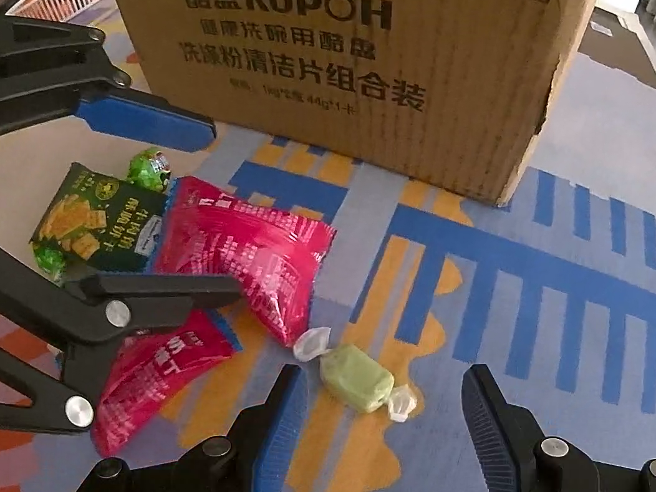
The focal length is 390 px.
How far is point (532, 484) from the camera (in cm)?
6.8
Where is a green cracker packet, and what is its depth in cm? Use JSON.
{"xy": [103, 221], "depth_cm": 14.6}
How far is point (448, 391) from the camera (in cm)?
14.0
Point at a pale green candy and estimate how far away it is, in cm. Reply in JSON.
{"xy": [349, 373], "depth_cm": 13.2}
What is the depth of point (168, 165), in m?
0.177
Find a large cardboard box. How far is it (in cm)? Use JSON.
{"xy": [395, 7], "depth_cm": 10.7}
